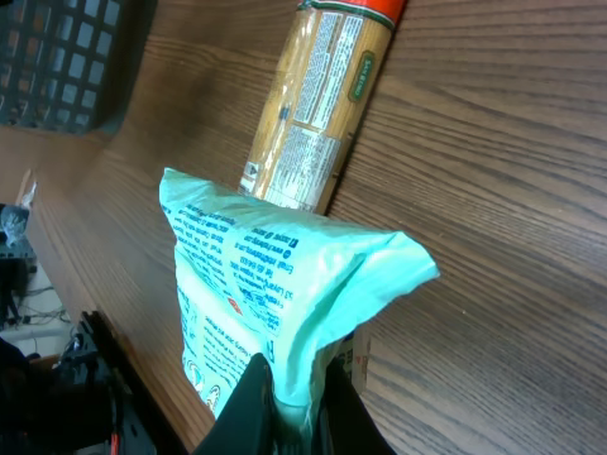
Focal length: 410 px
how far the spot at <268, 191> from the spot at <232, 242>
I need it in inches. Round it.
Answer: 8
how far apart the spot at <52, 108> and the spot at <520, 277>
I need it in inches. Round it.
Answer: 21
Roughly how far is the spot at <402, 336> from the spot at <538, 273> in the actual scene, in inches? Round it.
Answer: 3
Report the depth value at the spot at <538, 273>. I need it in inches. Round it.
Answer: 8
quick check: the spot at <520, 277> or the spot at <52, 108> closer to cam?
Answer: spot at <520, 277>
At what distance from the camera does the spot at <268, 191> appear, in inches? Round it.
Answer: 12
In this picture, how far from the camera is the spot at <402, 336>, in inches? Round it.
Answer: 10
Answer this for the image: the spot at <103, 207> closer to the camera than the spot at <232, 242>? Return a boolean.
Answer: false
